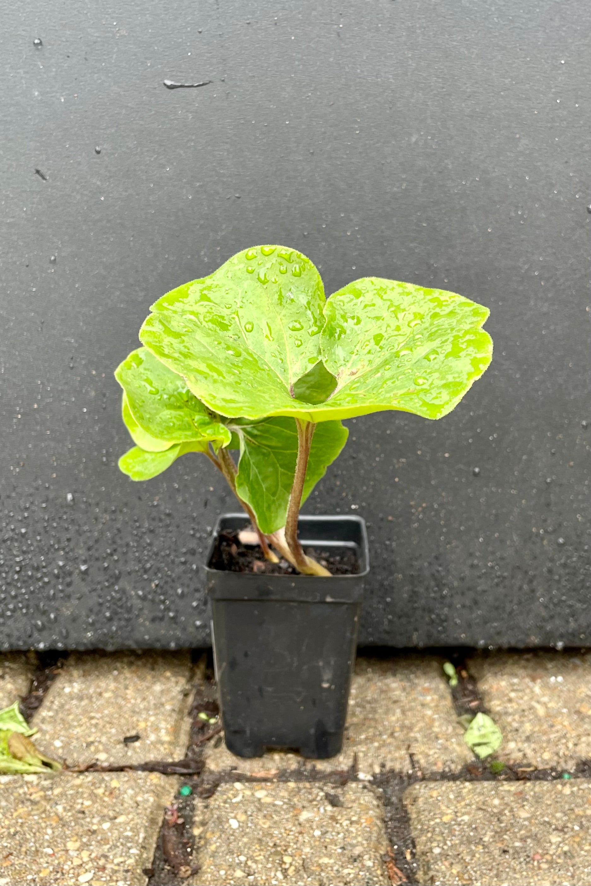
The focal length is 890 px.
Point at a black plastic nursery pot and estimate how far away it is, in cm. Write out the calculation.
Location: (288, 645)
Opposite edges: (261, 755), (306, 518)
Apparent span = sqrt((306 - 261)^2 + (755 - 518)^2) = 241 px
Physical span: about 14.4 cm
Depth = focal length * physical span / apparent span = 890 * 14.4 / 241 = 53.2 cm
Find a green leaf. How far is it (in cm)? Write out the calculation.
Location: (297, 329)
Opposite edges: (143, 329), (491, 355)
Apparent span = sqrt((491 - 143)^2 + (355 - 329)^2) = 349 px
Physical span: about 17.0 cm
Depth = focal length * physical span / apparent span = 890 * 17.0 / 349 = 43.4 cm
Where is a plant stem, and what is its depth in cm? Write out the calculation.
Location: (296, 501)
Opposite edges: (298, 418), (305, 574)
Apparent span = sqrt((305 - 298)^2 + (574 - 418)^2) = 156 px
Physical span: about 8.4 cm
Depth = focal length * physical span / apparent span = 890 * 8.4 / 156 = 47.9 cm
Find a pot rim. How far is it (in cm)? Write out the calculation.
Location: (304, 541)
Opposite edges: (207, 554), (368, 545)
Apparent span = sqrt((368 - 207)^2 + (554 - 545)^2) = 161 px
Physical span: about 10.3 cm
Depth = focal length * physical span / apparent span = 890 * 10.3 / 161 = 56.9 cm
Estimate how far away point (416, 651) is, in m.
0.646
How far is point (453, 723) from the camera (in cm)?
57.3
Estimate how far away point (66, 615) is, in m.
0.617
